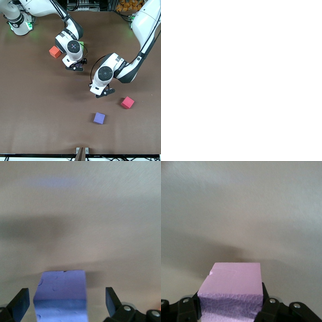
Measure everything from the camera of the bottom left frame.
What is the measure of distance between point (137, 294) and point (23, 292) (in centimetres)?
17.7

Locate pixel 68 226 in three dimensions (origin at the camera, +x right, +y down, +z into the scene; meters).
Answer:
(-0.016, -0.020, 0.170)

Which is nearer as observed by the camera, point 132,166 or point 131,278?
point 132,166

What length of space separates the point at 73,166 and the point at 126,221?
9.4 centimetres

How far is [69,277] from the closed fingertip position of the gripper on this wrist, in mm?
15

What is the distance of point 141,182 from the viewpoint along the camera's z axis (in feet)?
0.516

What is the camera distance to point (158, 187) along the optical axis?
0.526 feet

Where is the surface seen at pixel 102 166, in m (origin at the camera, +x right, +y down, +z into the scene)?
(0.026, -0.086, 0.149)

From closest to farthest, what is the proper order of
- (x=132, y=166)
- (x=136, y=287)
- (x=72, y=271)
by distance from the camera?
(x=132, y=166) → (x=72, y=271) → (x=136, y=287)

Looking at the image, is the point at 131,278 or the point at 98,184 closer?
the point at 98,184

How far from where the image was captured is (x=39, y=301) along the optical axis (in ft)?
0.434

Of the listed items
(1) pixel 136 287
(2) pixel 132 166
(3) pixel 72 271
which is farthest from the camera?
(1) pixel 136 287

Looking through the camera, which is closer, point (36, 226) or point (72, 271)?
point (36, 226)

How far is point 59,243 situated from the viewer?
177 mm

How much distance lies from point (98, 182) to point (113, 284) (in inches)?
5.87

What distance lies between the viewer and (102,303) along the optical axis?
21.6 centimetres

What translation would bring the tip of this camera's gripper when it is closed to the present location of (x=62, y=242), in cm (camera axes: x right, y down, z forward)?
(-0.9, -5.8, 1.4)

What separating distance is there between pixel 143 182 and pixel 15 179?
5.99 inches

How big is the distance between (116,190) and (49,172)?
0.082 m

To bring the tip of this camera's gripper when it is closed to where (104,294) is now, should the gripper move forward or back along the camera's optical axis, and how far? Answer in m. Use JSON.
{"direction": "forward", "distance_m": 0.047}

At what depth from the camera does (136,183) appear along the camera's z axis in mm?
157

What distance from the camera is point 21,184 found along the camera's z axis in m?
0.150

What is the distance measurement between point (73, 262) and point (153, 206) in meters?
0.129

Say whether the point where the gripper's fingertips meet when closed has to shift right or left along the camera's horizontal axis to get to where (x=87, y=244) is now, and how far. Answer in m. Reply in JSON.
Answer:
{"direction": "right", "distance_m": 0.025}

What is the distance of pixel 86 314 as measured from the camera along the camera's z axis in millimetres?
139

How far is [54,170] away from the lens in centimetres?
14.7

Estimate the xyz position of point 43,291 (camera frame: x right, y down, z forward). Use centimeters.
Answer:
(-4.2, 5.7, 14.5)
